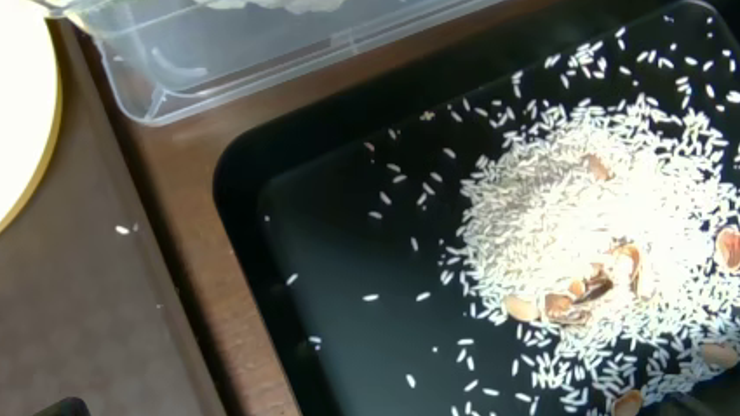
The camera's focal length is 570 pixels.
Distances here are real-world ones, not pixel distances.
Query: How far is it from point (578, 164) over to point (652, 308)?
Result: 73 millimetres
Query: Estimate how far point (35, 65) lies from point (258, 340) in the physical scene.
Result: 180 millimetres
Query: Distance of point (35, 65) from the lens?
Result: 286 millimetres
